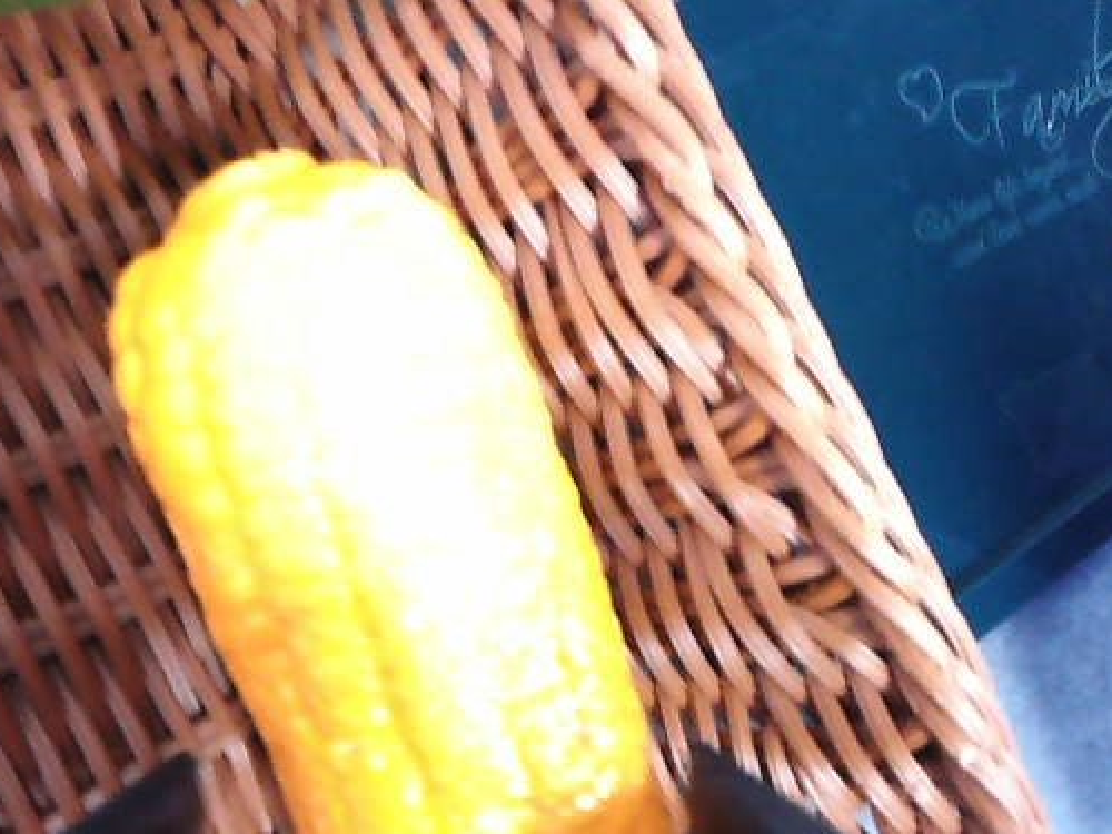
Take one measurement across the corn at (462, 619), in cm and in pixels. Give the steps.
Physical span ≈ 4.4 cm
Endpoints: (250, 706), (602, 563)
Apparent span = √((602 - 250)² + (706 - 563)²) = 380 px
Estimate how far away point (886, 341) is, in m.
0.200
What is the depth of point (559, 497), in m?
0.114
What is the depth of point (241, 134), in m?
0.148
